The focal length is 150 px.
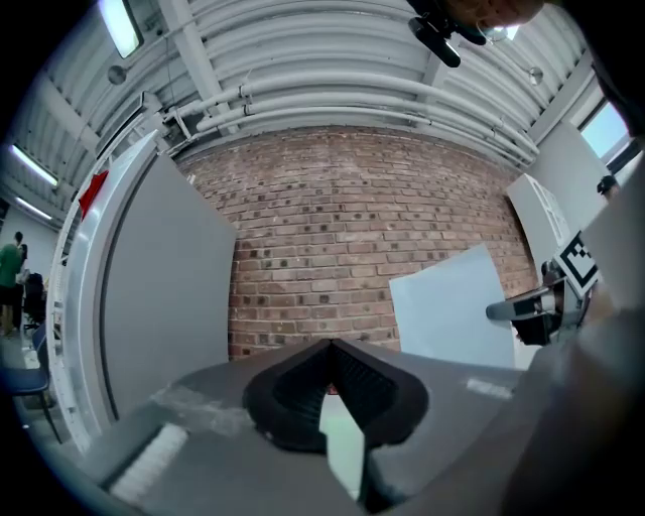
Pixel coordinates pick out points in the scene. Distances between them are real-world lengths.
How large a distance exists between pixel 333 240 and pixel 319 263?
5.17 inches

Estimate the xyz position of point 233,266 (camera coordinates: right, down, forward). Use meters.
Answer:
(-0.467, 0.034, 0.709)

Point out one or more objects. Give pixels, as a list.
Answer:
- paper [455,308]

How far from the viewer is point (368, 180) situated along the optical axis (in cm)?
83.2

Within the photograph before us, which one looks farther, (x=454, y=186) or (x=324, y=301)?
(x=454, y=186)

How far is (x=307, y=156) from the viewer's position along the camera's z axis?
91.5 cm

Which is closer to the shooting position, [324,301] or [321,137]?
[324,301]

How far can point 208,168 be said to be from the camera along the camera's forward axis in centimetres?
96.3

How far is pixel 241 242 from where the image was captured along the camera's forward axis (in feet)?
2.449

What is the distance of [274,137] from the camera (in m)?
1.017

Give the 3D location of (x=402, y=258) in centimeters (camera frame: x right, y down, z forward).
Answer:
(37.9, -0.7, 69.0)

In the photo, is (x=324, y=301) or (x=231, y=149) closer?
(x=324, y=301)

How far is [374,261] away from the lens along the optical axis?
2.268 feet

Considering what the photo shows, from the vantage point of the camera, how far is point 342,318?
62.4 centimetres

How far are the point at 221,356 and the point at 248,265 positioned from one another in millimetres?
426

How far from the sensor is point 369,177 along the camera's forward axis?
840 millimetres

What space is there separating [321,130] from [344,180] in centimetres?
63.0

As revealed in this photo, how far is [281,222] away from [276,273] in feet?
0.899
